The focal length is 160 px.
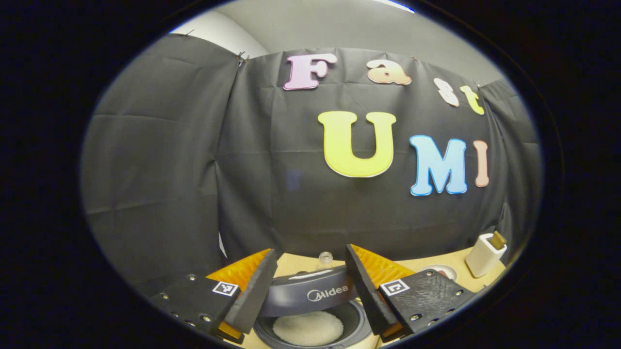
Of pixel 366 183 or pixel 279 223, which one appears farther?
pixel 279 223

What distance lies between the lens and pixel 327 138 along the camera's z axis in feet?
2.09

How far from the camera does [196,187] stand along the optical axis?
0.59 metres

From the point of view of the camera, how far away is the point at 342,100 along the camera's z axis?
2.103ft

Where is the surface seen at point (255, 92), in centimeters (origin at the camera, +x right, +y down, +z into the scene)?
(-32.6, -54.7, 74.5)

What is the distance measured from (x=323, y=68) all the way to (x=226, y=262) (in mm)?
1465

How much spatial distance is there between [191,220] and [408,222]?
994 mm

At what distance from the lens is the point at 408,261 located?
530 mm

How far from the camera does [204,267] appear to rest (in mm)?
523

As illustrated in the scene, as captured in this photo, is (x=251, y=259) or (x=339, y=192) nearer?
(x=251, y=259)

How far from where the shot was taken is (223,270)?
0.09 metres

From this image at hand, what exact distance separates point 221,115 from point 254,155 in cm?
38.1

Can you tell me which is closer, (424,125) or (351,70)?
(424,125)

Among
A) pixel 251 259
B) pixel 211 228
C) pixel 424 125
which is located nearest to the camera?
pixel 251 259

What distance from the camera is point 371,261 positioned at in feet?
0.37

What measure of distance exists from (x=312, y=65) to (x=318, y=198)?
843mm

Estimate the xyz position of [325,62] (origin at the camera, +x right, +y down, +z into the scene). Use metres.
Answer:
(0.085, -0.751, 0.675)

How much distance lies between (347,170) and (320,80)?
0.55m

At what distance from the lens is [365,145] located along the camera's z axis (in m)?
0.61

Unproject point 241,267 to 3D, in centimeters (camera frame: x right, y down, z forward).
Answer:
(-6.3, 9.5, 10.6)

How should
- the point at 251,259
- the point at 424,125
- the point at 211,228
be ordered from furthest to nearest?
the point at 211,228, the point at 424,125, the point at 251,259

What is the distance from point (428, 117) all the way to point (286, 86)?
2.481 feet

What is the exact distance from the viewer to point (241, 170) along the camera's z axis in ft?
2.35
